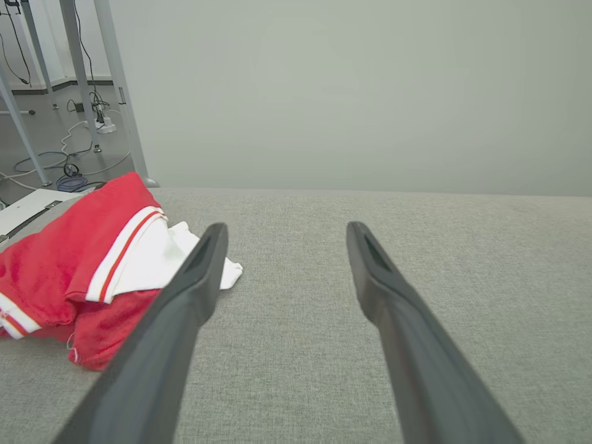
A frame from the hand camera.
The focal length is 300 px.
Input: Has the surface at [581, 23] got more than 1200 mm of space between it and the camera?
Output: No
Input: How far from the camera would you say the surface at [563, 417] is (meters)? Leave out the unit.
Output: 0.211
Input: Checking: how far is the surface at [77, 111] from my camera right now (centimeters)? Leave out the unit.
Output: 199.2
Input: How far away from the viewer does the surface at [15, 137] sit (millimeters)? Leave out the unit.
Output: 1575
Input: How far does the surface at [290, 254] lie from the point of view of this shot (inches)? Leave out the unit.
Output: 12.8
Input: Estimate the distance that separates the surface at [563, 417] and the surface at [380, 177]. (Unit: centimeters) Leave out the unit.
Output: 55.2
